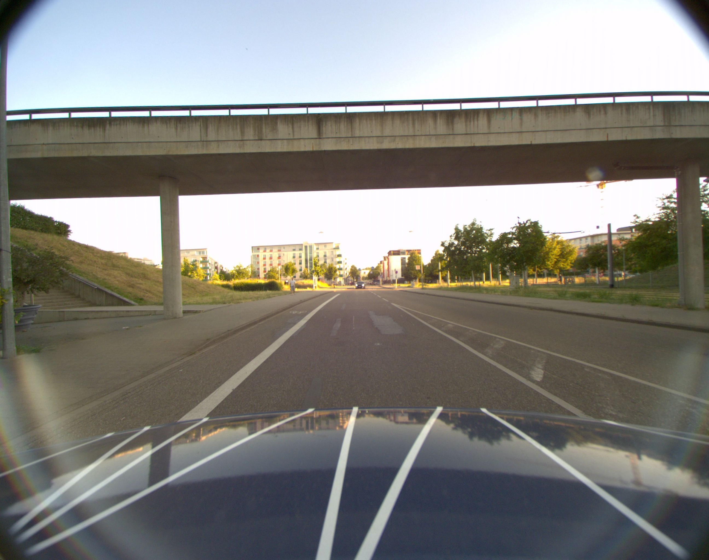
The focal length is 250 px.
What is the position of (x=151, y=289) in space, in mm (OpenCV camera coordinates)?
(-15274, 488, 18600)

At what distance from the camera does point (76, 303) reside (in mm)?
13907

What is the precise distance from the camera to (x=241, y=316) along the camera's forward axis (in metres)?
10.8

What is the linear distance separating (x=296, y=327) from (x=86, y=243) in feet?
81.4

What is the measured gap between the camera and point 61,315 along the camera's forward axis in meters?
11.3

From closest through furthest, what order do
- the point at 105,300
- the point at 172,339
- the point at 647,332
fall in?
the point at 172,339 → the point at 647,332 → the point at 105,300

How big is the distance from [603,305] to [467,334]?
393 inches

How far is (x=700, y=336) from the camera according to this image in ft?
22.0

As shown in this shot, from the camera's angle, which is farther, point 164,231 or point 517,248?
point 517,248

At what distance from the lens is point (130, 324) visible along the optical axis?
948 centimetres

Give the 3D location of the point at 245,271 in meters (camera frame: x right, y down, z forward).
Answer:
(-30.81, -3.00, 69.24)

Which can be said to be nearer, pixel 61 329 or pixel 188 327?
pixel 188 327

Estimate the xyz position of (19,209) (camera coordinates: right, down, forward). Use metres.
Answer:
(-23.49, -5.14, 17.37)

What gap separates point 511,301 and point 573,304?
3.03 m

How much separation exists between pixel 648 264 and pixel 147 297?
140ft

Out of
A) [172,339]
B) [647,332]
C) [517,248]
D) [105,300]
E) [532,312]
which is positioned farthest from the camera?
[517,248]

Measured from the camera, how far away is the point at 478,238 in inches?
1003

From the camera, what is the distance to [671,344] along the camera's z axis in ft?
19.4

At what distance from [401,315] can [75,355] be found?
32.2ft

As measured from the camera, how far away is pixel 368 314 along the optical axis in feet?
37.8

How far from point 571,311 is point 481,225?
60.9 ft

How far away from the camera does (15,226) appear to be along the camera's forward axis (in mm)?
17163

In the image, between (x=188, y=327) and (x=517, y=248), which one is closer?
(x=188, y=327)
